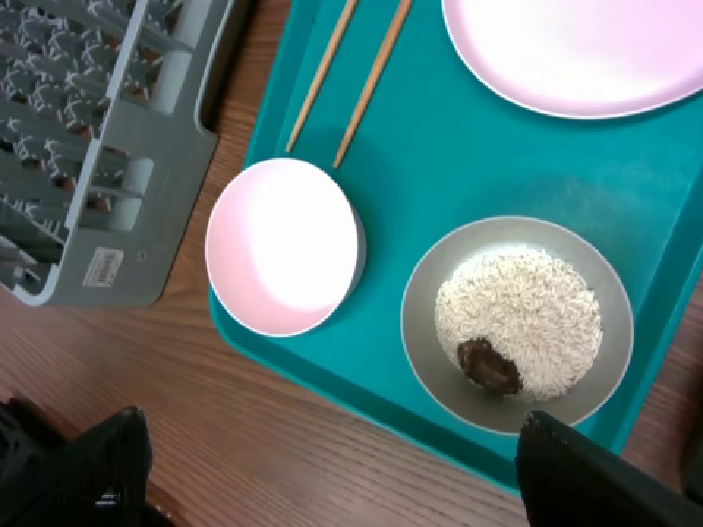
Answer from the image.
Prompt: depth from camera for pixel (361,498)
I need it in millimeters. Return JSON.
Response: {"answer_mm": 346}

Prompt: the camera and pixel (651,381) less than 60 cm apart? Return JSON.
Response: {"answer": true}

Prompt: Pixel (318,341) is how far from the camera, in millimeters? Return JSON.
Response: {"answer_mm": 357}

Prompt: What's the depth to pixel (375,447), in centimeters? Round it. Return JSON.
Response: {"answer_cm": 34}

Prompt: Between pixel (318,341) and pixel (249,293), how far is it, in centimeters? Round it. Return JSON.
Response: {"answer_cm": 6}

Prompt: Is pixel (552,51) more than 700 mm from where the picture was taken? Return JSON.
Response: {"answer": false}

